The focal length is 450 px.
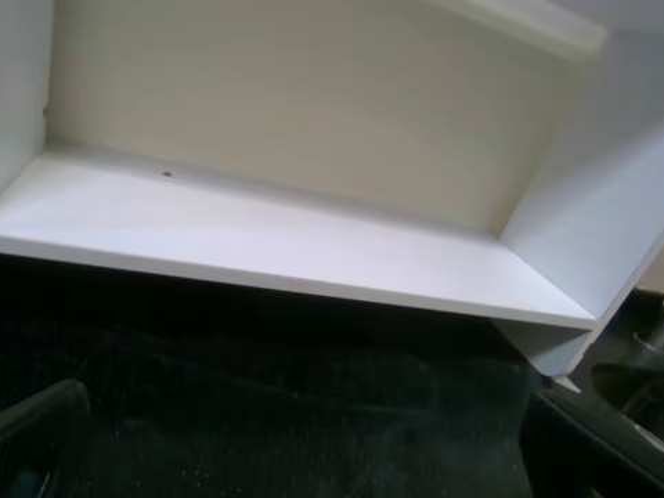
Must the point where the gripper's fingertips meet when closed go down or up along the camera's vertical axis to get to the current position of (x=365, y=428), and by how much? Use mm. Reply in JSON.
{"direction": "down", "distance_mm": 106}

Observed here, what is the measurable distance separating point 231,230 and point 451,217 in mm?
331

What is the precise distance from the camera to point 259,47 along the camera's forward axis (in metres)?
0.44

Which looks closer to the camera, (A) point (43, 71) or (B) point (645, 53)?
(A) point (43, 71)

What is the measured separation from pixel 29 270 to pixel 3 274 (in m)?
0.02

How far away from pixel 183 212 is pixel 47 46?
7.30 inches

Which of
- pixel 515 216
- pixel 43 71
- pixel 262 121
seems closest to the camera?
pixel 43 71

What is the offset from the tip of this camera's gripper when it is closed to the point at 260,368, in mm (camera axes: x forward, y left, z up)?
(270, 53, -67)

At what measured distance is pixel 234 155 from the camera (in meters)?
0.48

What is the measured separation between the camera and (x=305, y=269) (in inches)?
13.71

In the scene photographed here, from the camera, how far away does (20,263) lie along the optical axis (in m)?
0.39

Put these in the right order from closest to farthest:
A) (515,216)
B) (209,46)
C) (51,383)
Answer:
(51,383) < (209,46) < (515,216)

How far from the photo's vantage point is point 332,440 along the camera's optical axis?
12.84 inches

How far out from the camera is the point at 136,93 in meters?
0.43

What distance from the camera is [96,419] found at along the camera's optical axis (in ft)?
0.91

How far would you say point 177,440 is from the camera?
0.28 metres

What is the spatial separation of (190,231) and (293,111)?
20.2cm

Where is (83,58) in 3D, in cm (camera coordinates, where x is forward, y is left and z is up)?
(40.3, 22.8, 17.5)

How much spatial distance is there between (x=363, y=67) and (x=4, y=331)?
403mm

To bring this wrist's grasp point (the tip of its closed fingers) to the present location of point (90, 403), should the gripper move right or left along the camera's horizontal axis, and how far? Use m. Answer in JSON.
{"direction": "left", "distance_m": 0.153}

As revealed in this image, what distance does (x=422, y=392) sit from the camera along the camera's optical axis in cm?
41.0

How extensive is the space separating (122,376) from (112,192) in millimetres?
149

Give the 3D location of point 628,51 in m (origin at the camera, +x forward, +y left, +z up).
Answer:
(0.495, -0.312, 0.208)

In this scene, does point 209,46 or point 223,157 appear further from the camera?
point 223,157

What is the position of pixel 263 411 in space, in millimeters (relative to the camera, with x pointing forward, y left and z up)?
(329, 51, -119)

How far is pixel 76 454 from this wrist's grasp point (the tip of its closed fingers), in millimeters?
49
